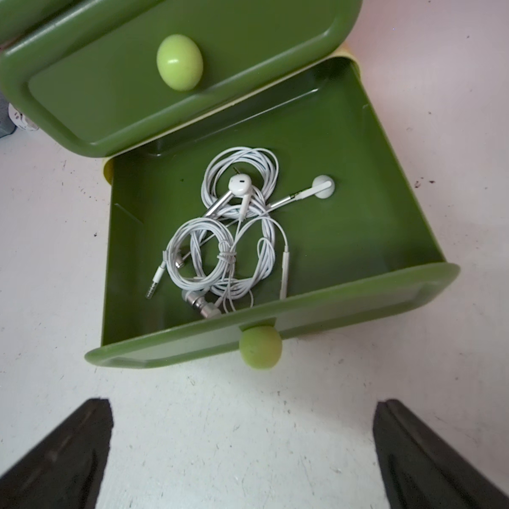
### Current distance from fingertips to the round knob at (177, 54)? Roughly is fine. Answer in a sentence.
The gap is 16 cm.

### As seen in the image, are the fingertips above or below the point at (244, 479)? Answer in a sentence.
The fingertips appear above the point at (244, 479) in the image.

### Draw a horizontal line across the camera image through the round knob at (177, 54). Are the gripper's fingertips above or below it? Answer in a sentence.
In the camera image, the gripper's fingertips are below the round knob at (177, 54).

